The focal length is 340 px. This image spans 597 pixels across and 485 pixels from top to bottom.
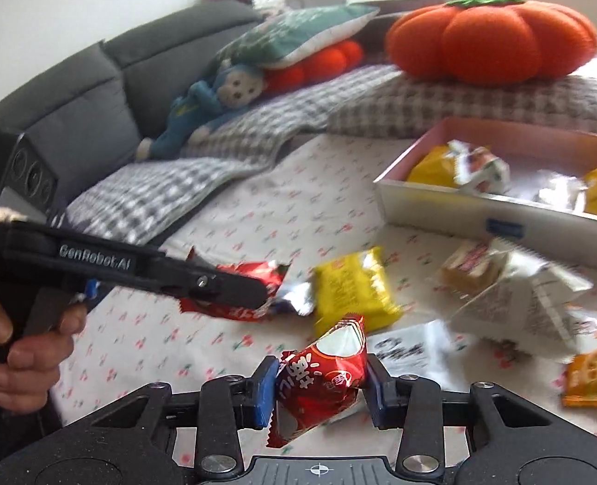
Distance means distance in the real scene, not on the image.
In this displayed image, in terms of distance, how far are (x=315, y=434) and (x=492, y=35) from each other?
46.9cm

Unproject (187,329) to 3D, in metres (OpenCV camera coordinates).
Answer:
(-0.104, 0.078, 0.300)

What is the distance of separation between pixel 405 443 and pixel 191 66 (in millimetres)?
1062

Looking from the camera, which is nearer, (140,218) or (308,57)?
(140,218)

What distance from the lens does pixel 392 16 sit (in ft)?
2.472

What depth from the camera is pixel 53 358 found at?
0.152 meters

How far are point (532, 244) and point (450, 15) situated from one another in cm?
37.7

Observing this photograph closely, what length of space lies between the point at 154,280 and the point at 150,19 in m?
1.316

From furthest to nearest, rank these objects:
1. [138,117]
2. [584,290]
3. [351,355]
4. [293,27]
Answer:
[138,117] → [293,27] → [584,290] → [351,355]

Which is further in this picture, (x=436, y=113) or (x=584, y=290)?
(x=436, y=113)

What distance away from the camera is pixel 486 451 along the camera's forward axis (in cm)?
5.0

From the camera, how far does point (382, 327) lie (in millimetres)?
229

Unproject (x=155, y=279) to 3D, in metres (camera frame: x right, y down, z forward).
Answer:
(-0.063, 0.015, 0.142)

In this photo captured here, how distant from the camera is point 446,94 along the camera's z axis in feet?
1.418

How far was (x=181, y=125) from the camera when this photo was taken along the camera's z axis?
2.383 feet

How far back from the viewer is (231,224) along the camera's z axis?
439mm

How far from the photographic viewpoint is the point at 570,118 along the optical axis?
12.32 inches

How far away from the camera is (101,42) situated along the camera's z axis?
0.840 metres

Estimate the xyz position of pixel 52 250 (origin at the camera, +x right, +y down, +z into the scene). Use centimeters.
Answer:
(-10.7, 0.0, 12.2)

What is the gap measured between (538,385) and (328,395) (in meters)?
0.137

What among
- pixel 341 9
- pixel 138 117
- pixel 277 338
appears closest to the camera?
pixel 277 338

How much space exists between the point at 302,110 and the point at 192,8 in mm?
757

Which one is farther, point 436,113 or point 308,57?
point 308,57
